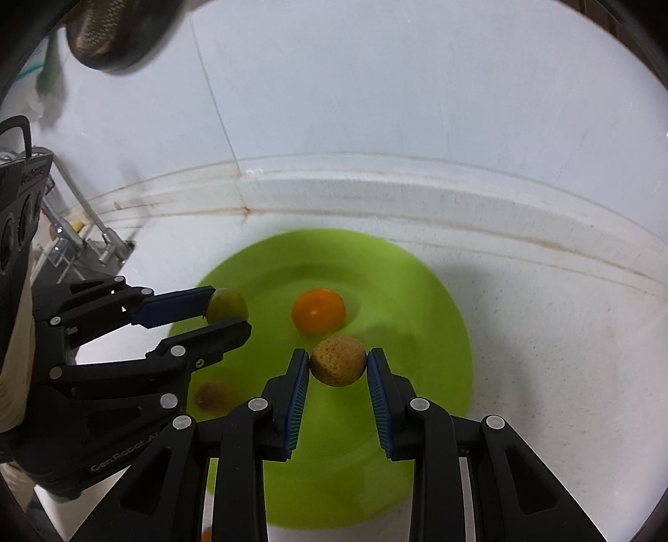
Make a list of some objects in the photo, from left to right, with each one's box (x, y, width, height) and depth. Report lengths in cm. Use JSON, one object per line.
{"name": "green plate", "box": [187, 229, 286, 300], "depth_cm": 11.4}
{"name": "orange fruit", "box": [291, 288, 55, 48], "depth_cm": 15.6}

